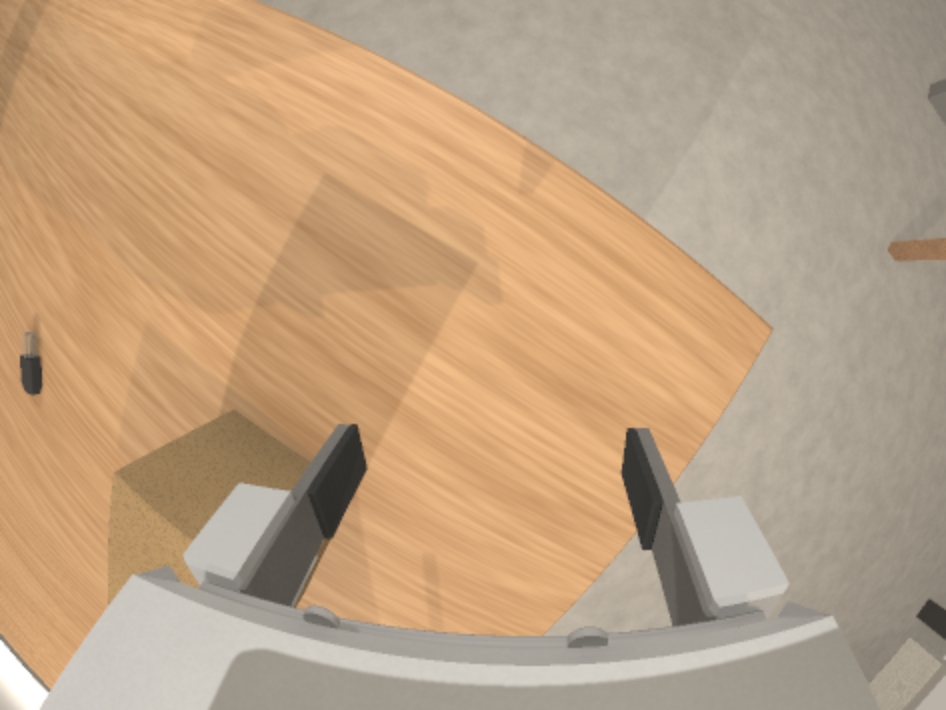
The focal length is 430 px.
the plug sideways correction ... 30.8 cm left.
Up or down in image to aim the jaws at the spot at pixel (431,469) ... Down.
hand lateral shift for the spot at pixel (431,469) ... 3.3 cm left.
lateral correction for the spot at pixel (41,323) ... 30.5 cm left.
the spot at pixel (129,311) left-right relation to gripper ... Left.
